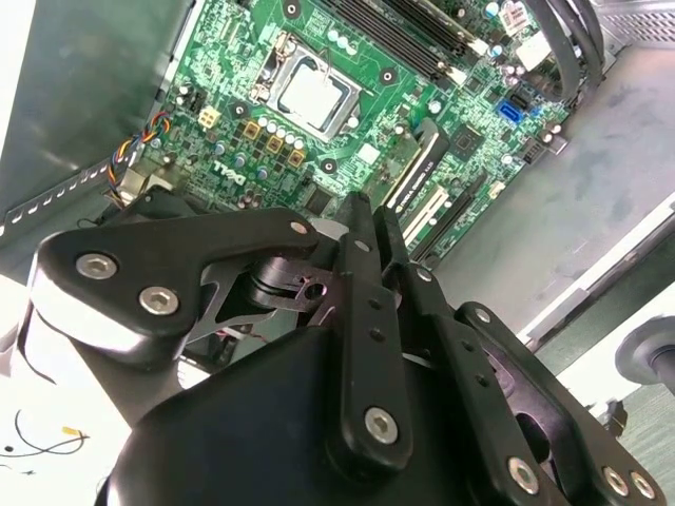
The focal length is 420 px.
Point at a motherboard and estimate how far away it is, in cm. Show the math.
Position in the image: (303, 102)
Edge pixels: (181, 63), (546, 150)
Apparent span = sqrt((546 - 181)^2 + (150 - 63)^2) = 375 px
Real span: about 25.9 cm
Distance = focal length * real span / apparent span = 420 * 25.9 / 375 = 29.0 cm
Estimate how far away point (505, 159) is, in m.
0.299
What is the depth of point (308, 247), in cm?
11.0
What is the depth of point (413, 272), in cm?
12.9
